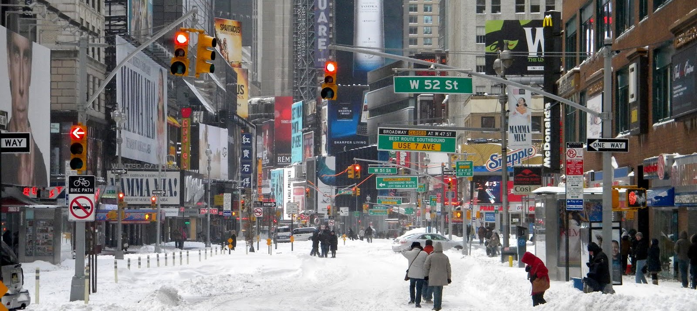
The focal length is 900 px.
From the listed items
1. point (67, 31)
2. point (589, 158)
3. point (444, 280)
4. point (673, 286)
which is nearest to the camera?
point (444, 280)

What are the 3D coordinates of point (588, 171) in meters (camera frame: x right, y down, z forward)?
(10.69, 0.72, 39.94)

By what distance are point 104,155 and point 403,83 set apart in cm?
5341

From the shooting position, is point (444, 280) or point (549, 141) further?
point (549, 141)

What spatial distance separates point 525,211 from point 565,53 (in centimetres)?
1991

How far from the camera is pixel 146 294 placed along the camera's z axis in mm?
23594

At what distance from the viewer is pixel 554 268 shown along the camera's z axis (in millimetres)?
26891

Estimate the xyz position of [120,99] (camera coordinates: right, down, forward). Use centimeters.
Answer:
(-1932, -471, 7575)

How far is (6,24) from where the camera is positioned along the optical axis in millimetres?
52406

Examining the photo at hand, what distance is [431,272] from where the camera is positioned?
20641mm

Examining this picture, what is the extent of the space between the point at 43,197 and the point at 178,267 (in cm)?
2841

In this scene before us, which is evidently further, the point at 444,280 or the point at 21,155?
the point at 21,155

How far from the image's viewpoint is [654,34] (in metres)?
30.8

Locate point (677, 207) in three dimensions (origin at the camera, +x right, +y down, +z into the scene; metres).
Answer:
(10.56, 1.68, 28.80)

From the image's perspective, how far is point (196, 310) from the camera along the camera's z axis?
20562mm

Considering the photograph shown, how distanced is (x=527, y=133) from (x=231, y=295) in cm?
2464

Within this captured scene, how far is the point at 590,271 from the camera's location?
21156mm

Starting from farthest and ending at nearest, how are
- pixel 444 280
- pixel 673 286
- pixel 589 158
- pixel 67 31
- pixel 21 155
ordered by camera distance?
pixel 67 31
pixel 21 155
pixel 589 158
pixel 673 286
pixel 444 280

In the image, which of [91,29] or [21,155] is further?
[91,29]

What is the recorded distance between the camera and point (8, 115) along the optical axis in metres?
49.6

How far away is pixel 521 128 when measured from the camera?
46.3m

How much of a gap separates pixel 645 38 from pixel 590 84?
716 cm

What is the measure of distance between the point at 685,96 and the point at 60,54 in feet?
174
